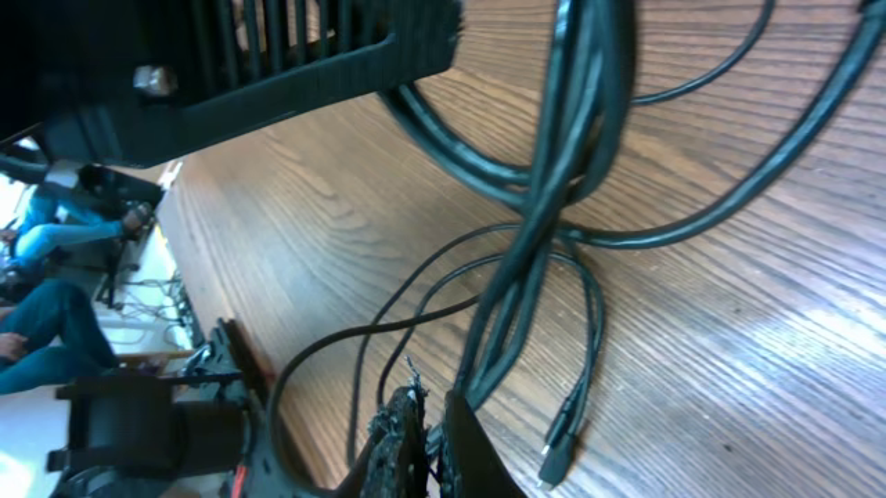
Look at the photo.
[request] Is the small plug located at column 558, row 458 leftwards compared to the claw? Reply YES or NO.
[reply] NO
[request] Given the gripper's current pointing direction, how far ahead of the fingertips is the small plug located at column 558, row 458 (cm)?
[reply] 11.3
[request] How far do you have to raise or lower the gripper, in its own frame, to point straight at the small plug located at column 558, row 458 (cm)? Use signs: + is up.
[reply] -14.8
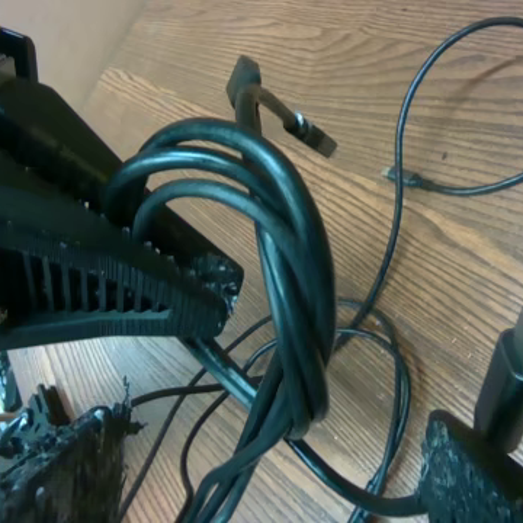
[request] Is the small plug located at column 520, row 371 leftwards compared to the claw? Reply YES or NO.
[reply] NO
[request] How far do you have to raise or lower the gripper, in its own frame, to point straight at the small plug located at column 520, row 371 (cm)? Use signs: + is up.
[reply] 2.2
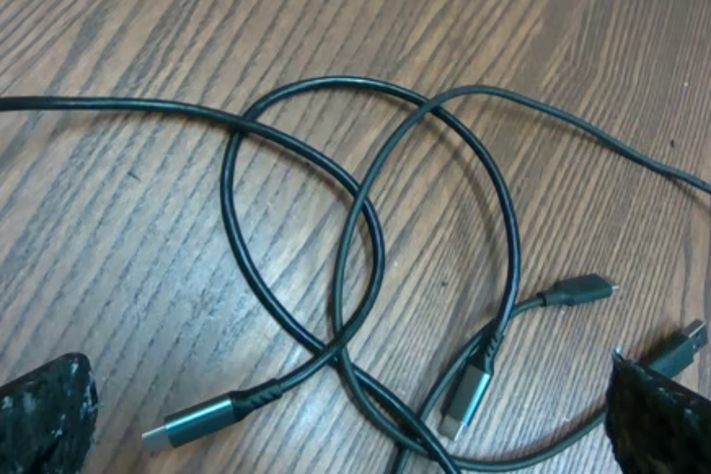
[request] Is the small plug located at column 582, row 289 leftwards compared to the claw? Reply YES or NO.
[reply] NO
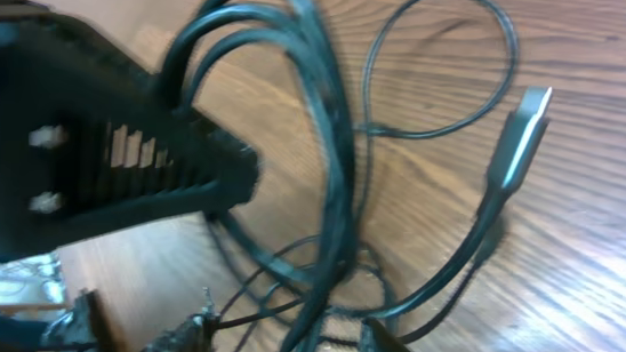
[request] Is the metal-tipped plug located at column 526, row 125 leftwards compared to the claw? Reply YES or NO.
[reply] NO
